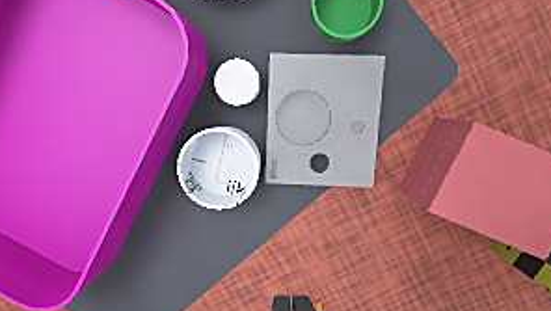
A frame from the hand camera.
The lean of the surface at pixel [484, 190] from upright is 90 deg.
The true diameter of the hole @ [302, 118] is 4.9 cm.
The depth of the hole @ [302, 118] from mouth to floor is 0.7 cm.
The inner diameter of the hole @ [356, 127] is 1.2 cm.
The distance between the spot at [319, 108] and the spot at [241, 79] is 7.6 cm.
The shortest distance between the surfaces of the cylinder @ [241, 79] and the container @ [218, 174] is 2.0 cm.
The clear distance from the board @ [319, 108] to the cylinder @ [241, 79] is 0.8 cm.
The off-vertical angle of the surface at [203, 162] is 90 deg.
